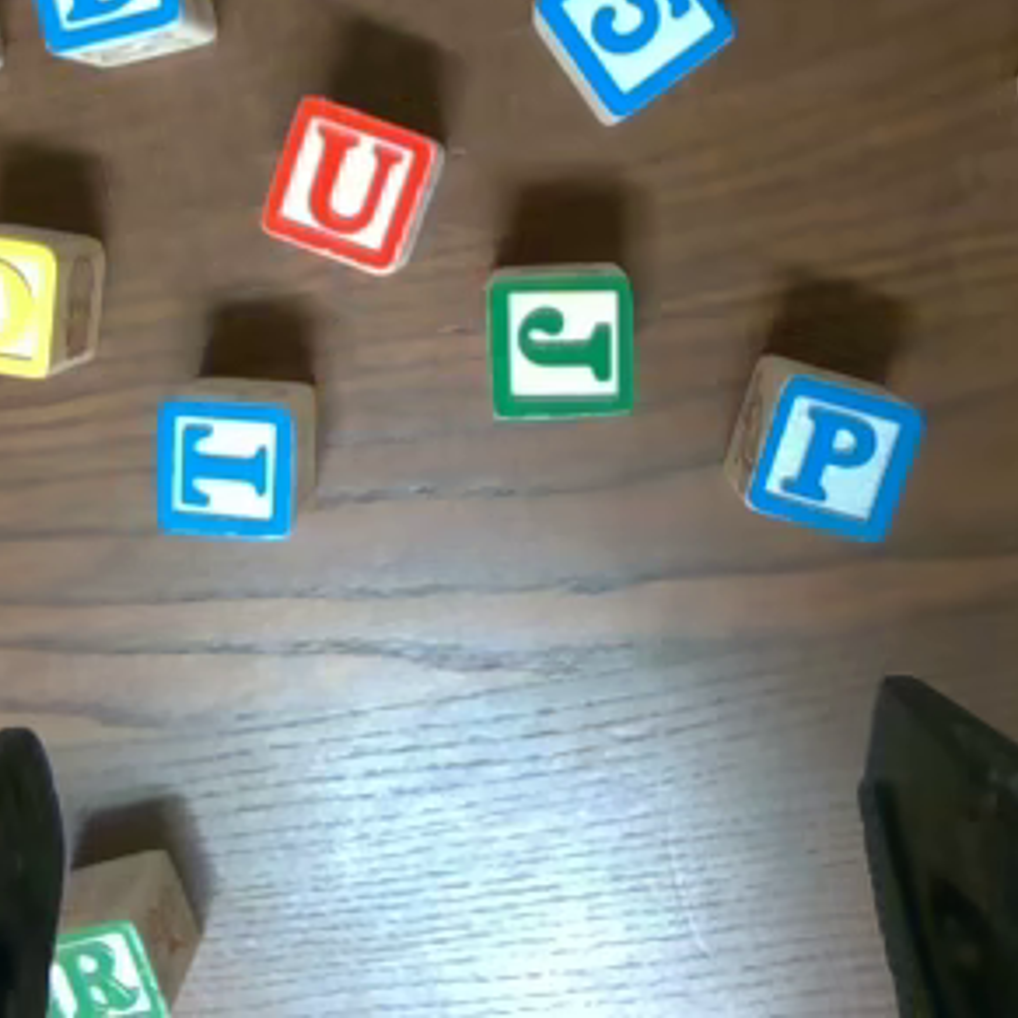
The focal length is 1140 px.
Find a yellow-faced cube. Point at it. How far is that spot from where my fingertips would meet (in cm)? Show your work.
Where the fingertips would meet: pixel (424, 800), depth ≈ 9.5 cm
Yellow-faced cube: pixel (12, 278), depth ≈ 24.8 cm
Ahead = object depth - fingertip depth = 24.8 - 9.5 = 15.3 cm
Right of the fingertips ≈ -9.1 cm
Down from the fingertips ≈ -5.8 cm
Total distance = √(ahead² + right² + down²) = √(15.3² + (-9.1)² + (-5.8)²) = 18.7 cm
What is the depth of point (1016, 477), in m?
0.264
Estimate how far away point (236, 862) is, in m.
0.301
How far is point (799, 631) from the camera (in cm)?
27.6
